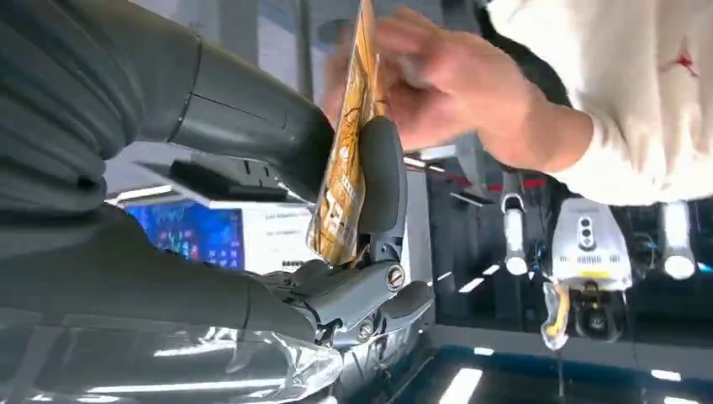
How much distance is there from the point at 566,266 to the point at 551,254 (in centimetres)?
7.5

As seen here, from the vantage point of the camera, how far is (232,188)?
1093 millimetres

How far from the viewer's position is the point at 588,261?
1486mm

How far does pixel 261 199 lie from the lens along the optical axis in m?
1.165

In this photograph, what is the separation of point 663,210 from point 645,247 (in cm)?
15.9

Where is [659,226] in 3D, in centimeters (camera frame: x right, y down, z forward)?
(121.0, 8.9, 144.1)

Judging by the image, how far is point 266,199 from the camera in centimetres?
118.7

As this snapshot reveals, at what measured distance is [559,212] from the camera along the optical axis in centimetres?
153.9

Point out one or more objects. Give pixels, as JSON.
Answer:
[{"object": "card", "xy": [346, 159]}]

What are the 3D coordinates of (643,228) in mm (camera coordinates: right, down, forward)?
(1191, 100, 1497)

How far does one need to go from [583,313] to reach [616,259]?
309 millimetres

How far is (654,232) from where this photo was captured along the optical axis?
57.63 inches

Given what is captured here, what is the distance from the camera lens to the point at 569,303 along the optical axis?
158.7cm

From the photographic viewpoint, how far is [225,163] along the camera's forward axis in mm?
1102
